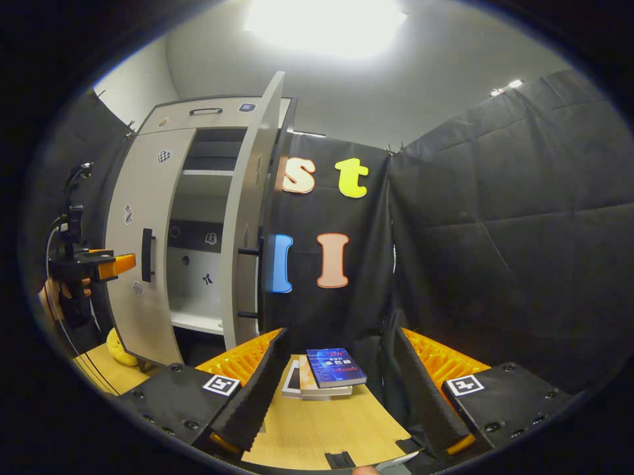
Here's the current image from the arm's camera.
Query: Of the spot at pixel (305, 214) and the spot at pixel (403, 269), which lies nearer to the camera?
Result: the spot at pixel (403, 269)
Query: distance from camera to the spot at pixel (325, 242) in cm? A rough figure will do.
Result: 54 cm
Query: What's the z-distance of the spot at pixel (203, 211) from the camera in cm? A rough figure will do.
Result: 36 cm
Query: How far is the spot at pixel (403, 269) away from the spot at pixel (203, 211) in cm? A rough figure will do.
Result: 46 cm
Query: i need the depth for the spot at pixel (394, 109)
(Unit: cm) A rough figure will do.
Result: 93 cm
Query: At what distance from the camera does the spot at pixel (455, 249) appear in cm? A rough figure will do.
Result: 32 cm
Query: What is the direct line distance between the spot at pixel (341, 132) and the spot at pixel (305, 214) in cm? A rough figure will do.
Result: 47 cm
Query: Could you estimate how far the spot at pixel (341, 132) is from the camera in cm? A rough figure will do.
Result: 75 cm
